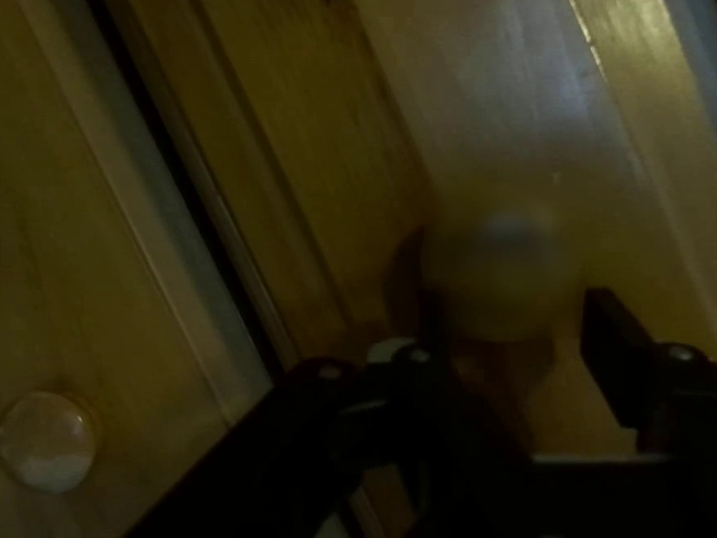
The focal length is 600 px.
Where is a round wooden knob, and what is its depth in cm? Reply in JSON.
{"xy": [45, 435], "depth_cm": 25.0}
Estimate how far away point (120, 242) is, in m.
0.253
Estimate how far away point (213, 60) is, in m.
0.231
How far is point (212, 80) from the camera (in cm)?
23.3
